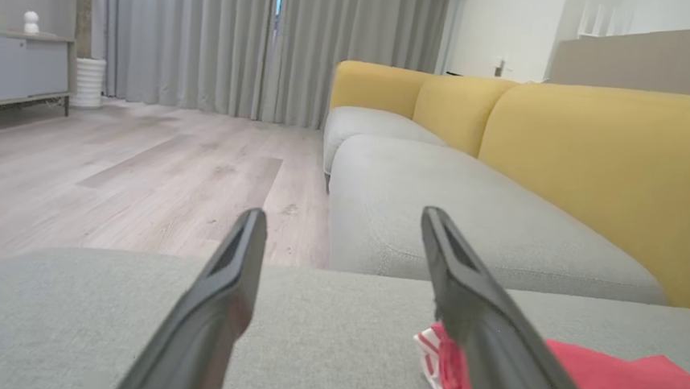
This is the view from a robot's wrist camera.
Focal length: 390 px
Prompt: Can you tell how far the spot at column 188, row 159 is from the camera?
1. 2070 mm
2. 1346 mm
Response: 1

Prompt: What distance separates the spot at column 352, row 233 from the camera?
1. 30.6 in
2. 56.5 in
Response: 1

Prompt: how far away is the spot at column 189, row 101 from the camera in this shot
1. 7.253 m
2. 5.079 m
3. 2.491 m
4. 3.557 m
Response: 4

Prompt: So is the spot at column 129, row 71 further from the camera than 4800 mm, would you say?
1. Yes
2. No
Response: 2

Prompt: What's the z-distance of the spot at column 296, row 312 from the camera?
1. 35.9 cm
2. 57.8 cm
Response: 1

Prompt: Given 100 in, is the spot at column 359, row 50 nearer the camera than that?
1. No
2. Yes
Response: 1

